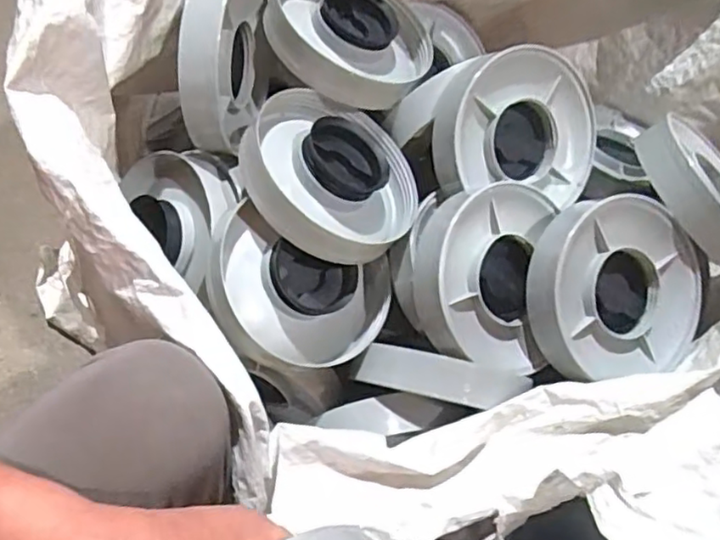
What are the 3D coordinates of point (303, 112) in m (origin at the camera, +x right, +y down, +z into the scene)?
(-0.051, -0.140, 0.575)

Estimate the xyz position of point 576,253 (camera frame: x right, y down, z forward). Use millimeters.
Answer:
(168, -13, 523)

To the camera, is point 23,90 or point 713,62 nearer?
point 23,90

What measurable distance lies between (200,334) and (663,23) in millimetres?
612

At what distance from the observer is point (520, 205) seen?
0.543 m

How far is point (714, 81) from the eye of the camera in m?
0.682

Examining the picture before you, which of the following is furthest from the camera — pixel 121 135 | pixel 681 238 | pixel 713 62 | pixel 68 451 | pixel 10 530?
pixel 121 135

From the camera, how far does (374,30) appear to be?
61.2 cm

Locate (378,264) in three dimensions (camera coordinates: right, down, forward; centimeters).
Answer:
(1.5, -0.5, 57.5)

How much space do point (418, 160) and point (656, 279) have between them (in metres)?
0.256

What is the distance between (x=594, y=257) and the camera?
1.744ft

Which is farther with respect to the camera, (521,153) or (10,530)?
(521,153)

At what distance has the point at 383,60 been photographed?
61.1 centimetres

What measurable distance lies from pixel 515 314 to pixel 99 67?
38.0 cm

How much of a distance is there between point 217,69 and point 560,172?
314 mm

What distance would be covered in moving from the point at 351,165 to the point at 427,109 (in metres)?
0.087

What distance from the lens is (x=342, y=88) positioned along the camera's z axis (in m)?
0.579

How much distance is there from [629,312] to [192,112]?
406 mm

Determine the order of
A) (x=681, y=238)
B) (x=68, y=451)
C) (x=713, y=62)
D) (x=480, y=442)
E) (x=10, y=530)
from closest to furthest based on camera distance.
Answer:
(x=10, y=530) → (x=68, y=451) → (x=480, y=442) → (x=681, y=238) → (x=713, y=62)

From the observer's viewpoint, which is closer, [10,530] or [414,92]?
[10,530]

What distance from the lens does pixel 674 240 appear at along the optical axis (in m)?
0.562

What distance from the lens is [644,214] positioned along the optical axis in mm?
540

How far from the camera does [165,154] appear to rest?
0.584 metres
